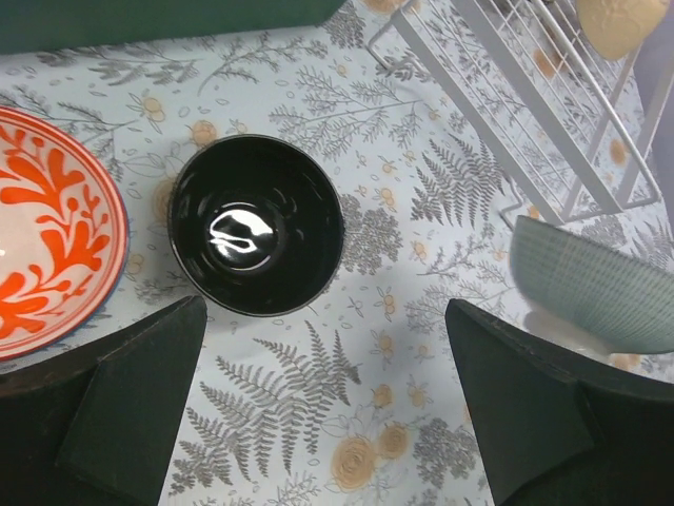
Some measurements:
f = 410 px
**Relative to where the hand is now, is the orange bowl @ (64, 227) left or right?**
Left

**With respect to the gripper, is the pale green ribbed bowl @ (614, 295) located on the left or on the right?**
Right

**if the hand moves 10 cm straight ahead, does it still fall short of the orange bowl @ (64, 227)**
Nope

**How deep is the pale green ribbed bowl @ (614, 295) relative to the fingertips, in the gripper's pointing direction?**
Roughly 1.1 in

